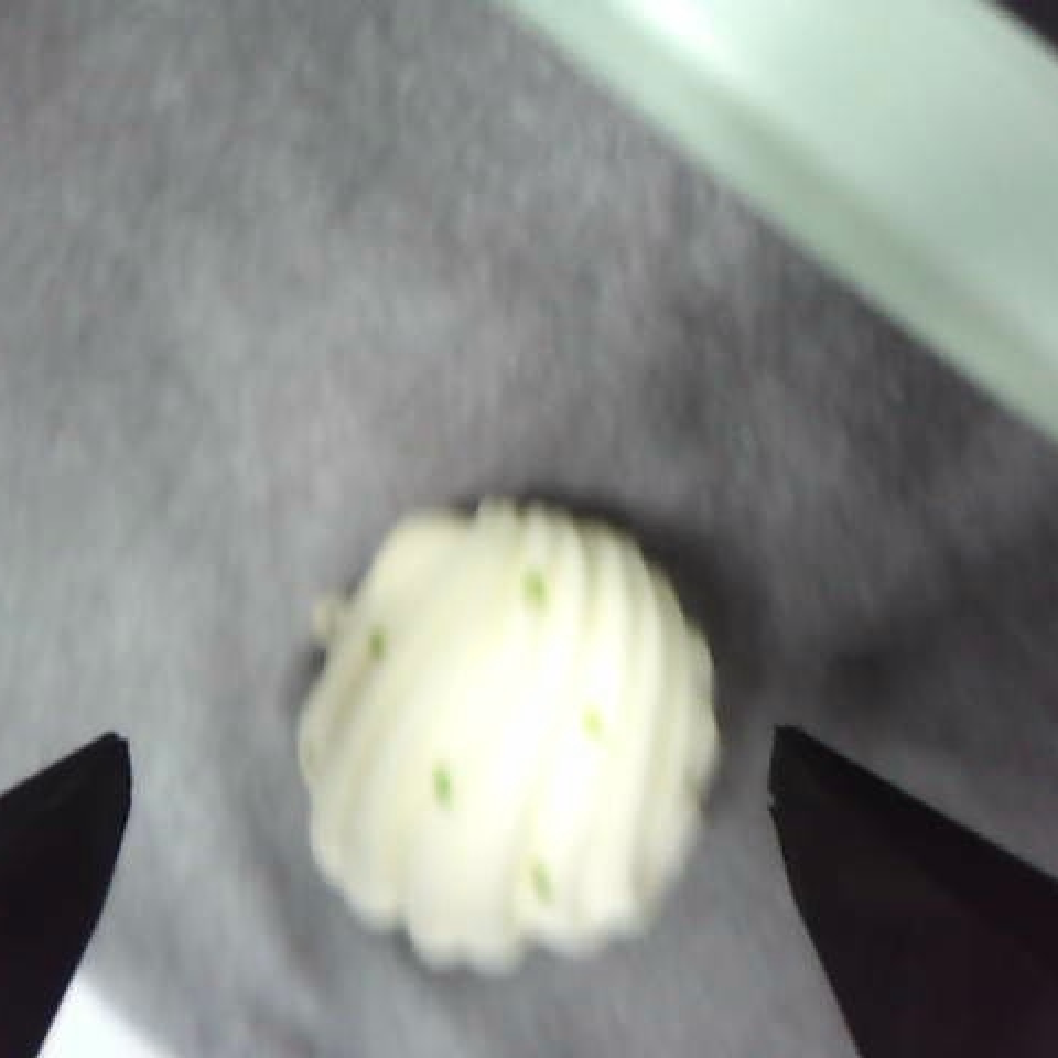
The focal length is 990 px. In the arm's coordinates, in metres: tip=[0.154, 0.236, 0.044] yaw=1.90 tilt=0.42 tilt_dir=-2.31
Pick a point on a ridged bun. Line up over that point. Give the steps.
Ridged bun: pixel (510, 735)
Going straight down, the gripper lands at: (457, 765)
Offset right in the image ≈ 0.008 m
Offset up in the image ≈ 0.006 m
Image right, in the arm's axes = (cos(yaw), sin(yaw)) = (cos(1.90), sin(1.90)) = (-0.323, 0.946)
Image up, in the arm's axes = (-sin(yaw), cos(yaw)) = (-0.946, -0.323)
Move = offset right · image right + offset up · image up = 0.008 · (-0.323, 0.946) + 0.006 · (-0.946, -0.323) = (-0.008, 0.006) m
Target = tip + move = (0.154, 0.236) + (-0.008, 0.006) = (0.146, 0.242) m
Length of the move = √((-0.008)² + 0.006²) = 0.010 m
Lined up before the move (within 0.02 m)? 0.010 < 0.02, so yes
